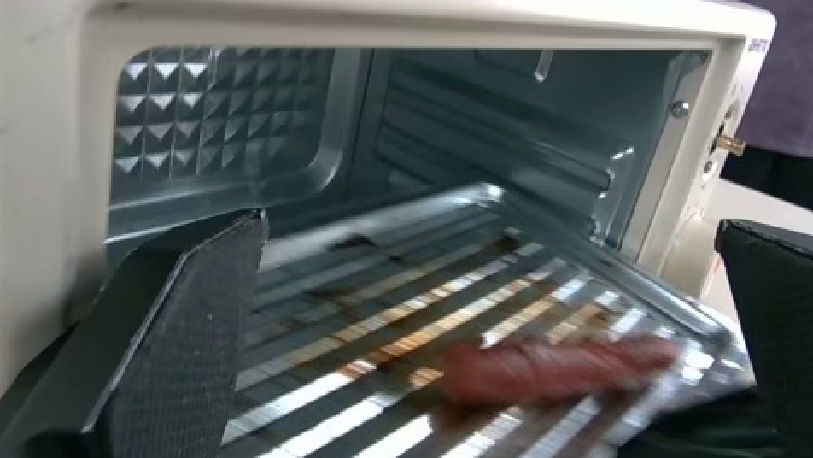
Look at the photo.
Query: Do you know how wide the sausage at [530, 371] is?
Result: 1.8 cm.
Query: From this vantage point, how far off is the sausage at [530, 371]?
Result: 21.8 cm.
